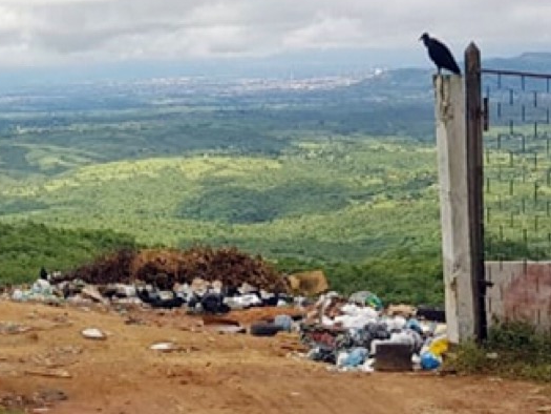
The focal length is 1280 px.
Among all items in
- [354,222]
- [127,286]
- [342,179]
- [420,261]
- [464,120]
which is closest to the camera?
[464,120]

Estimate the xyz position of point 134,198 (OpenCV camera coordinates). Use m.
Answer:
(-6.19, -0.39, 56.51)

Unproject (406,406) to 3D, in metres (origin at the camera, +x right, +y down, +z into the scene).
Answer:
(0.94, 1.42, 9.14)

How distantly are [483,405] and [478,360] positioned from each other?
1.28 metres

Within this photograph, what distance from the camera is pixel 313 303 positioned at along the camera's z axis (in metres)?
15.8

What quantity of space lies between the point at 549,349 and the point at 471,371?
79 centimetres

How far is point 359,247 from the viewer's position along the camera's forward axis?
34.4 m

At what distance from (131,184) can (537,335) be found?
51.0 meters

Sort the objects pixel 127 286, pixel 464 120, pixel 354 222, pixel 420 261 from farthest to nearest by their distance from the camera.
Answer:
pixel 354 222, pixel 420 261, pixel 127 286, pixel 464 120

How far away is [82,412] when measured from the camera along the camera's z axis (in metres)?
8.96

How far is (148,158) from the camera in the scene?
78.0 meters

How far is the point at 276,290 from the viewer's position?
17.0 meters

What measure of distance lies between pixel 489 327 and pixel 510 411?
190 cm

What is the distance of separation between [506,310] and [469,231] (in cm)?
77

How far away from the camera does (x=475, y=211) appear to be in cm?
1074

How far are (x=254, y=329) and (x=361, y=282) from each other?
5.17 m

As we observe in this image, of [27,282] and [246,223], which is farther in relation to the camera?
[246,223]

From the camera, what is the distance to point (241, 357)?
11.5 meters

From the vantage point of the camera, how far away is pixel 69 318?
1316 cm

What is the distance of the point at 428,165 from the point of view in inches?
2366

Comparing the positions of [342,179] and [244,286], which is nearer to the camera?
[244,286]

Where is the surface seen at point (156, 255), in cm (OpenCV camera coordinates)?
(-160, 66, 1737)

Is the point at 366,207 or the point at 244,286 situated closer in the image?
the point at 244,286
